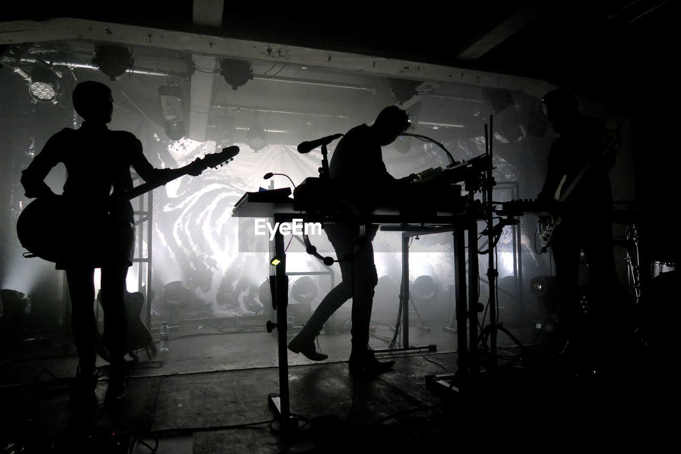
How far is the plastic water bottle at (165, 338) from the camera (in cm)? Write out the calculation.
Opposite edges: (164, 322), (164, 352)
True span across the view ≈ 32.8 cm
Span in the image = 352 - 322 = 30 px
Focal length ≈ 380 px
Depth = focal length · true span / span in the image = 380 · 32.8 / 30 = 415.5 cm
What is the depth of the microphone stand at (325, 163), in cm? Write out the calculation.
Opposite edges: (322, 145), (325, 177)
True span across the view ≈ 15.2 cm
Span in the image = √((325 - 322)² + (177 - 145)²) = 32 px
Depth = focal length · true span / span in the image = 380 · 15.2 / 32 = 180.5 cm
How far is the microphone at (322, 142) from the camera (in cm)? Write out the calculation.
Opposite edges: (297, 151), (342, 133)
True span across the view ≈ 22.7 cm
Span in the image = √((342 - 297)² + (151 - 133)²) = 48 px
Depth = focal length · true span / span in the image = 380 · 22.7 / 48 = 179.7 cm
